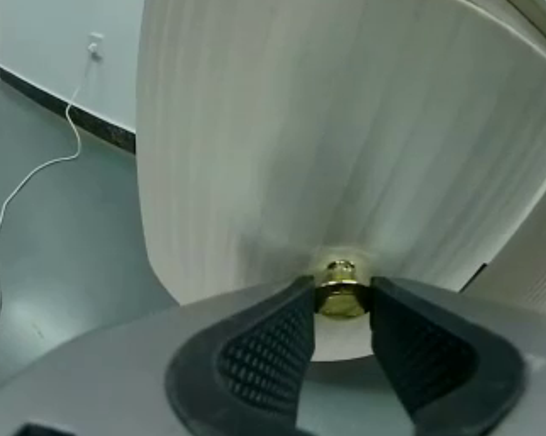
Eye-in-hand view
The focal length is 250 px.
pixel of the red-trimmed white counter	Not in this picture.
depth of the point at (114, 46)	862 millimetres.
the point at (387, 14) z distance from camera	50 millimetres.
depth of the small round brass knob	92 millimetres.
